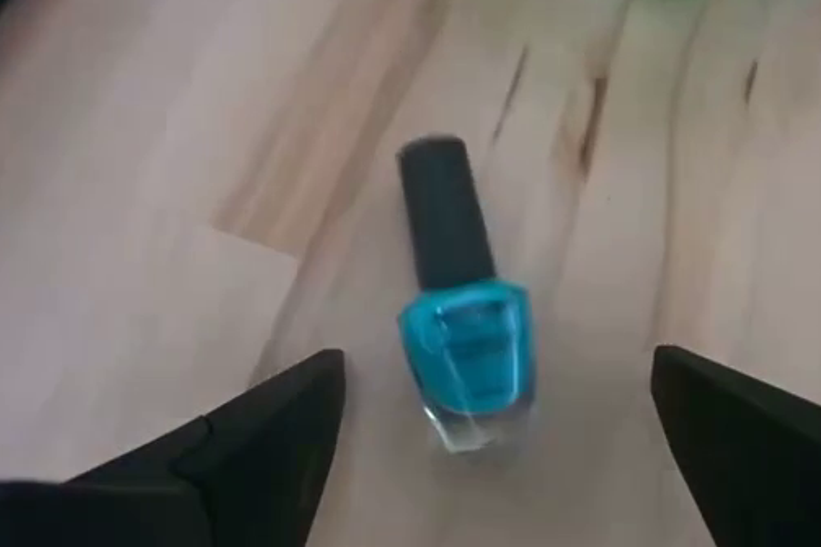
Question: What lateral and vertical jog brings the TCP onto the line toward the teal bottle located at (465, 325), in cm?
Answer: 0.8cm left, 1.0cm up

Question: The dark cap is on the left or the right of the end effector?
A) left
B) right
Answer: A

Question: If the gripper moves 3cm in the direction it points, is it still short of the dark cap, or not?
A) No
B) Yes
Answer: A

